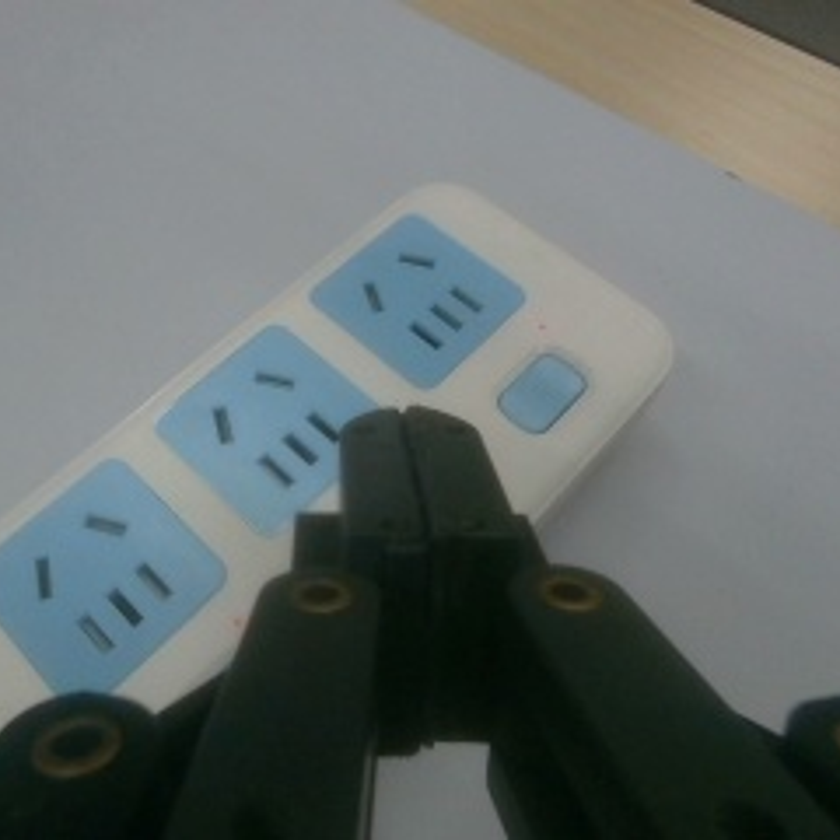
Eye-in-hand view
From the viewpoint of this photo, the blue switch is 5.9 inches away.
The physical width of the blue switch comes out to 0.4 inches.
